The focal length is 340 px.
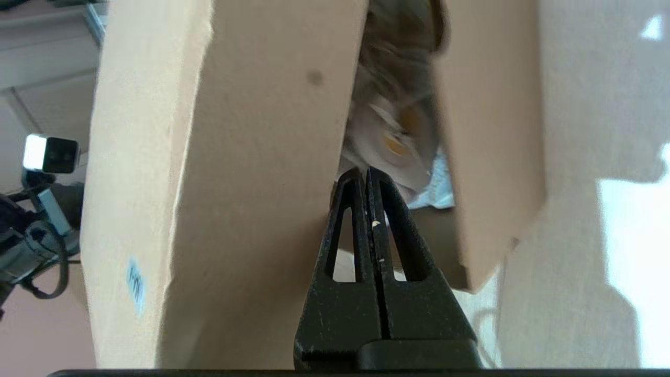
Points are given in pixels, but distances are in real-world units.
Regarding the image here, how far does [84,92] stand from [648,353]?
4.340 feet

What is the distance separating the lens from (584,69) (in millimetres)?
207

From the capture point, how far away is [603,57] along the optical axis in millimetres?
198

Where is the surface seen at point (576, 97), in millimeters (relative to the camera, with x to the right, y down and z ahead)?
(156, -61, 217)

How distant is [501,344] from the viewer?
0.39 m

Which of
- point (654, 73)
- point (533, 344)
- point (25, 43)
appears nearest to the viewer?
point (654, 73)

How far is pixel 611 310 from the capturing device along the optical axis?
0.902 feet

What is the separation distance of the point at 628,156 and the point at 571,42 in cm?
8.2

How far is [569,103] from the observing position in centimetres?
22.2

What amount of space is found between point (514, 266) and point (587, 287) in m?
0.06

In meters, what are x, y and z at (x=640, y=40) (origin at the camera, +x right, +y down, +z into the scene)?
(0.167, -0.082, 0.183)

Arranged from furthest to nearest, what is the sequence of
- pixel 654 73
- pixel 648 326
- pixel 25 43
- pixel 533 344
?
pixel 25 43, pixel 533 344, pixel 648 326, pixel 654 73

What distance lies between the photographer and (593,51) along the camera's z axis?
0.20 metres

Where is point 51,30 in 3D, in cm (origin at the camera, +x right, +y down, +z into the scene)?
(-79.2, -44.3, 92.5)

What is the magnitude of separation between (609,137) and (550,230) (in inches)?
3.58

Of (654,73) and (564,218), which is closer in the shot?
(654,73)

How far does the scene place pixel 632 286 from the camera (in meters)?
0.25

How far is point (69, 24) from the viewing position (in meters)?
0.94

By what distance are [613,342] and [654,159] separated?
7.01 inches

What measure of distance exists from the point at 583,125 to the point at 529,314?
0.21 meters

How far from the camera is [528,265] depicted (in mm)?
310

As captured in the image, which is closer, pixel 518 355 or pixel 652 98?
pixel 652 98
